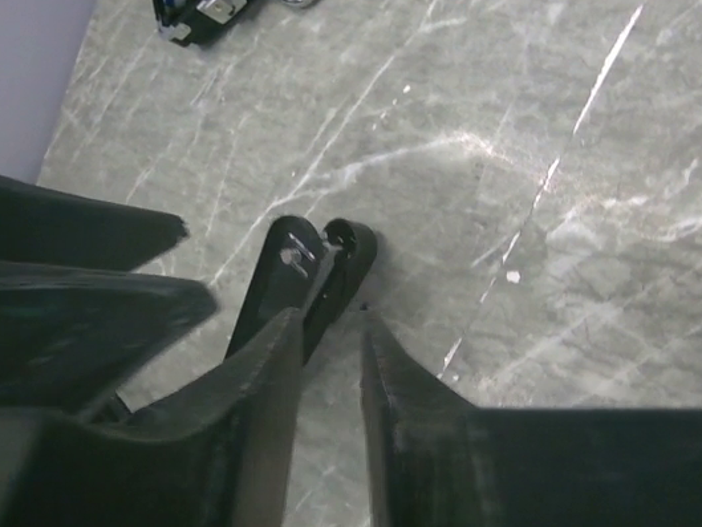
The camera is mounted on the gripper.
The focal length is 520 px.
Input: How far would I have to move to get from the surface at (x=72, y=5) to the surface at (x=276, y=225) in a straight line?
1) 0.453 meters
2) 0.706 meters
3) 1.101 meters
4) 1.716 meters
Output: 1) 0.453 meters
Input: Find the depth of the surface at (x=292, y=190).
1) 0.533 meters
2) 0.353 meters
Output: 2) 0.353 meters
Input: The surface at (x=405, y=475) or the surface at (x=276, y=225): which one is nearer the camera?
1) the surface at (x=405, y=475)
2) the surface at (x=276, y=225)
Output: 1) the surface at (x=405, y=475)
